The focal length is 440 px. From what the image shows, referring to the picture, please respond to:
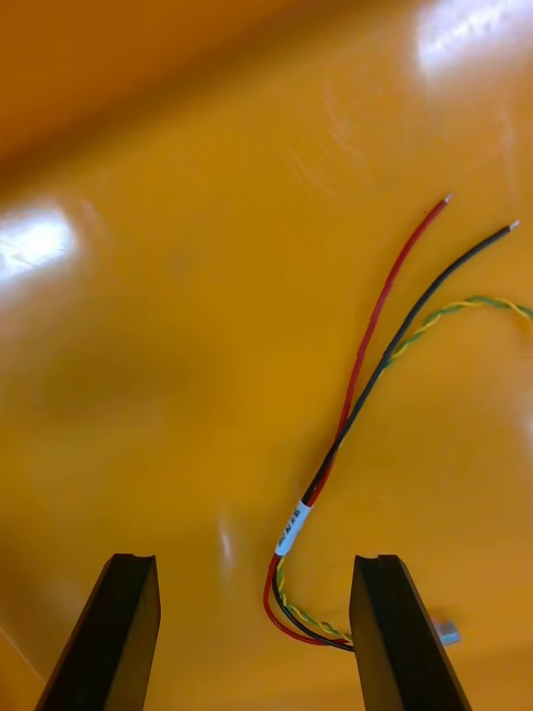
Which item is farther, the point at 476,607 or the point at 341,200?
the point at 476,607

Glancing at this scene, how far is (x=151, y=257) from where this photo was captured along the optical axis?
0.126 meters

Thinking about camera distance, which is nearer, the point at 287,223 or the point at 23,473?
the point at 287,223

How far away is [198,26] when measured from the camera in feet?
0.328

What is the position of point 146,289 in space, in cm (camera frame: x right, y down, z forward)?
(-3.3, -1.9, 13.0)

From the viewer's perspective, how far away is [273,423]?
0.468 feet

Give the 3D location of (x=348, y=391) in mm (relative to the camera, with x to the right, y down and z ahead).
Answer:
(28, 11, 137)

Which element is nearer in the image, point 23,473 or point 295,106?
point 295,106

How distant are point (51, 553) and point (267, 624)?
3.50 inches

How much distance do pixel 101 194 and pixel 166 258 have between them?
0.080 ft

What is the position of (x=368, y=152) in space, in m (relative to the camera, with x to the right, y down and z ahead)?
(0.029, -0.053, 0.114)

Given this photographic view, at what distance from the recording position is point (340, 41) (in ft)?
0.348

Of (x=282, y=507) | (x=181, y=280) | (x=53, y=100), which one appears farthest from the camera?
(x=282, y=507)

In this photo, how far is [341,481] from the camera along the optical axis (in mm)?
149

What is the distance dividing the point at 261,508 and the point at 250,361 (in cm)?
5.5

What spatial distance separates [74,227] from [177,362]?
0.049 metres

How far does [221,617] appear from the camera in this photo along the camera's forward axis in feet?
0.568

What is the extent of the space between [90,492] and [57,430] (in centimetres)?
2.6

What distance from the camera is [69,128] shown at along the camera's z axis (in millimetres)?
113

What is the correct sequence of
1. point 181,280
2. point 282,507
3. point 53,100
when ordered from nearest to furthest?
point 53,100 < point 181,280 < point 282,507

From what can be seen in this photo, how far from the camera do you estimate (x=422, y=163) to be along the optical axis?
0.114 meters

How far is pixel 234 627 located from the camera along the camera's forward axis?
0.175 meters
